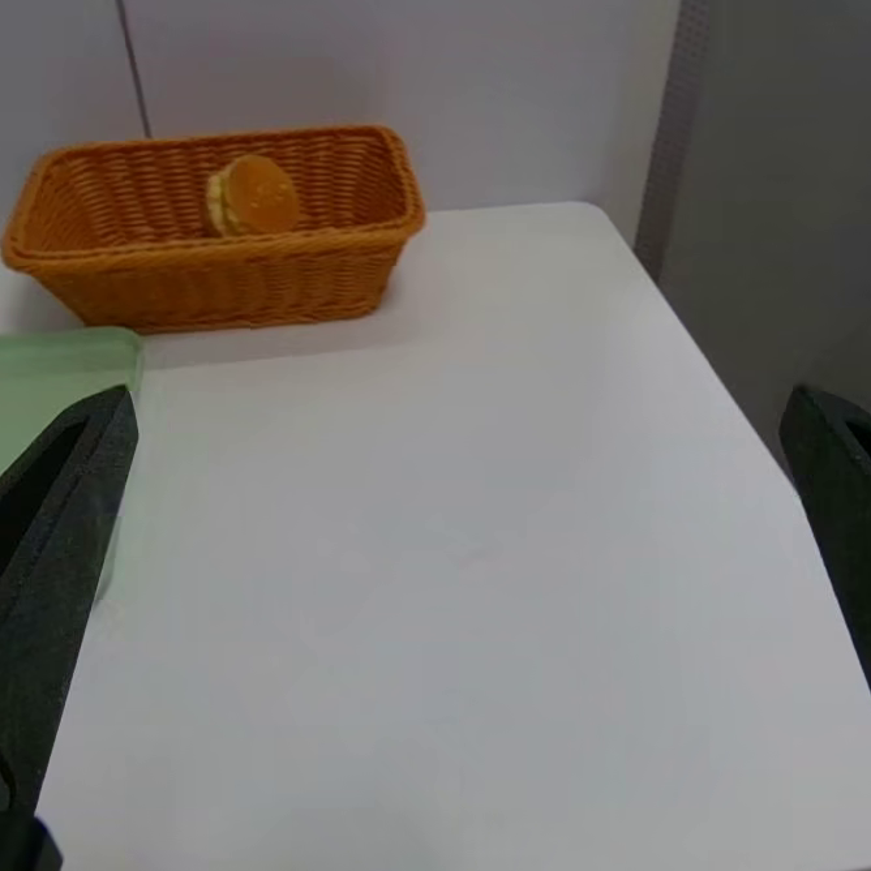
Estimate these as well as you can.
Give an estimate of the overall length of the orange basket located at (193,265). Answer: 11.3 inches
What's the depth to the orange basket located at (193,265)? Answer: 22.3 inches
